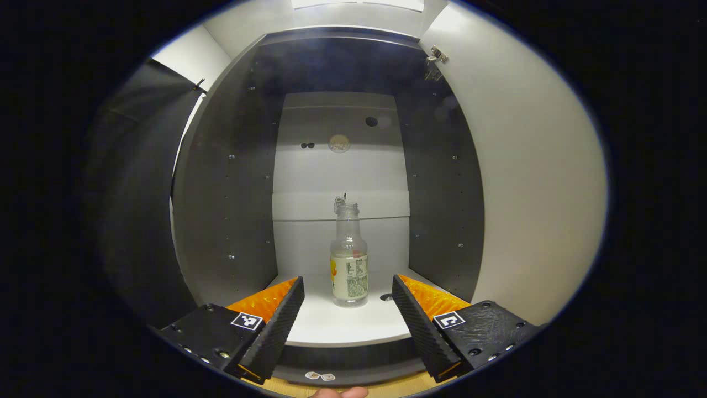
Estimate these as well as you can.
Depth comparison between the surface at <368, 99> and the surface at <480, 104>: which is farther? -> the surface at <368, 99>
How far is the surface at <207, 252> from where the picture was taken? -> approximately 151 millimeters
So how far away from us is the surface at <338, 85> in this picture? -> approximately 433 millimeters
